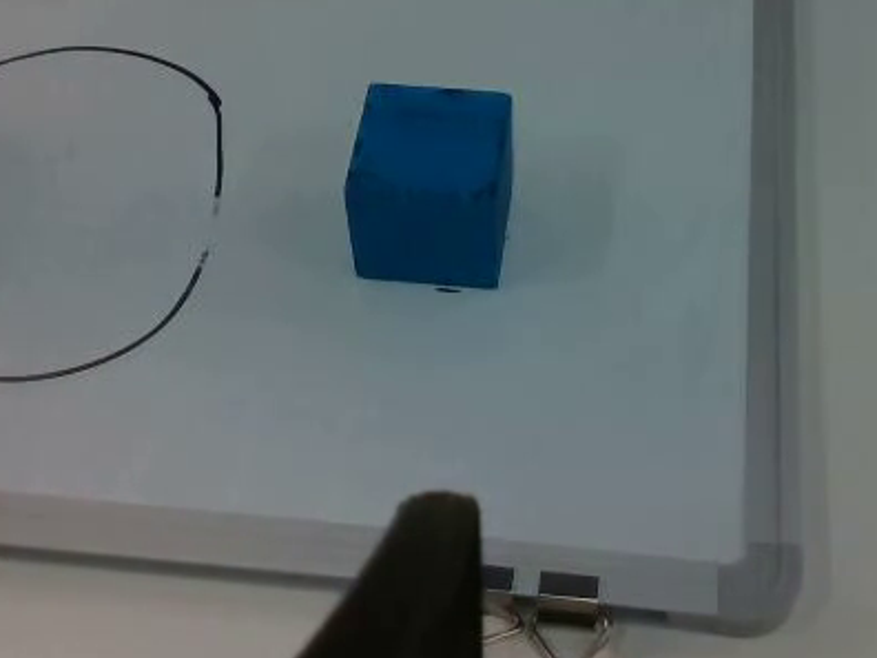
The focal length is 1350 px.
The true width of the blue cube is 5.4 cm.
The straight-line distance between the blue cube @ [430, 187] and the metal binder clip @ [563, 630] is 14.0 cm.
